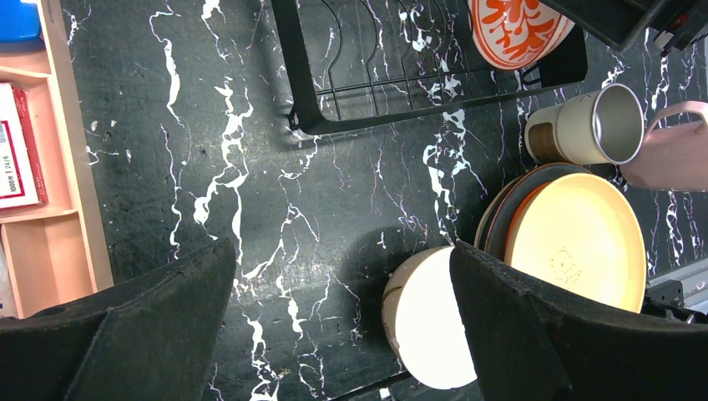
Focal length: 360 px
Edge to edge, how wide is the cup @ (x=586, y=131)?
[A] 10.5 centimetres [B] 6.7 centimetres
[B] 6.7 centimetres
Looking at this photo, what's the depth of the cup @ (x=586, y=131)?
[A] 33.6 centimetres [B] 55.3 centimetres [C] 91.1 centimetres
[A] 33.6 centimetres
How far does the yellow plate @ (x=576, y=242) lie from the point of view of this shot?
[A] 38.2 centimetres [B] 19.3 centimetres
[A] 38.2 centimetres
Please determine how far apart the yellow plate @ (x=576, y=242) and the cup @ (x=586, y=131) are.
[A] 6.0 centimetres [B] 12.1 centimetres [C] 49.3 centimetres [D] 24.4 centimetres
[B] 12.1 centimetres
